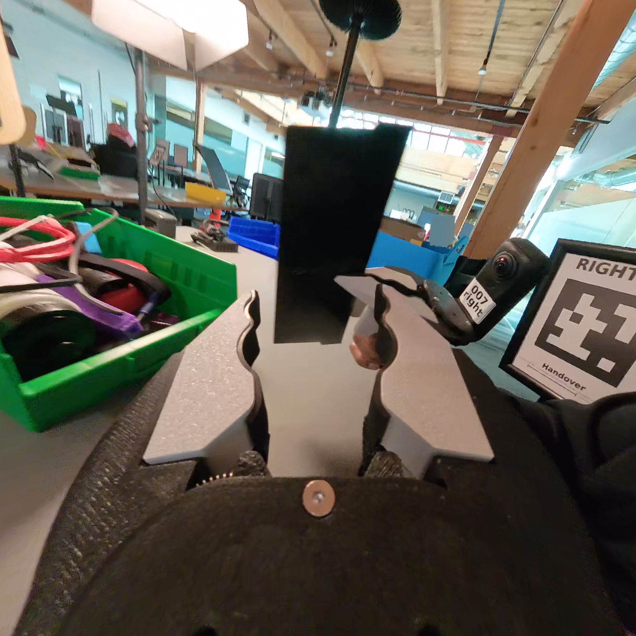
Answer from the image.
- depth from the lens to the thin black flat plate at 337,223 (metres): 0.188
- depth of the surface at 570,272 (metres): 0.523
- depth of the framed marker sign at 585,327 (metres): 0.498
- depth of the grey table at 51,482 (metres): 0.169
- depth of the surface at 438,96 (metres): 4.490
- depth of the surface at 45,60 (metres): 4.384
